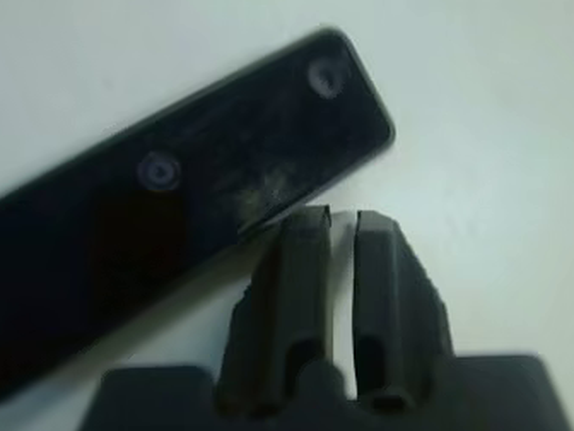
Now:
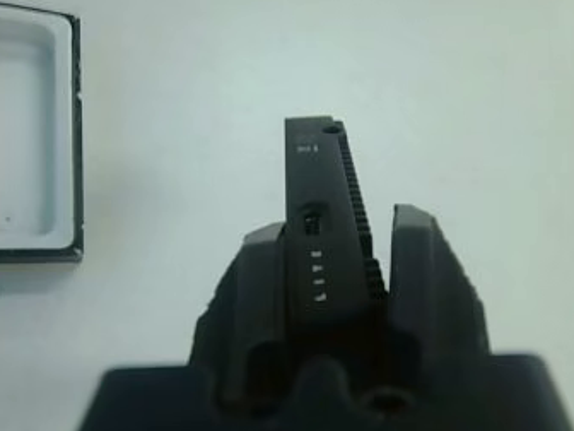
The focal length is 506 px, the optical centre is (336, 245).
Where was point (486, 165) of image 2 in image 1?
out of view
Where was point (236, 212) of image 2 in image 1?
out of view
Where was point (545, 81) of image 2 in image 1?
out of view
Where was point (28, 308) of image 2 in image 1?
out of view
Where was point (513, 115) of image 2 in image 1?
out of view
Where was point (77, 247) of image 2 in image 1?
out of view
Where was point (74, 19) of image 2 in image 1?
out of view
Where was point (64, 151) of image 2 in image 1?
out of view
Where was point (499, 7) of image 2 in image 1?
out of view
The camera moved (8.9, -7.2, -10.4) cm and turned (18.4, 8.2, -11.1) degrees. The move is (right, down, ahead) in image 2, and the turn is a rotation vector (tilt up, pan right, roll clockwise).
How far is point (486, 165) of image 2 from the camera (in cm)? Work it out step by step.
Match in image 1: out of view, so can't triangulate
Depth by eye ~ 35.6 cm
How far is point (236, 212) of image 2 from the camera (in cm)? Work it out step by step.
Match in image 1: out of view, so can't triangulate
Depth by eye ~ 26.4 cm
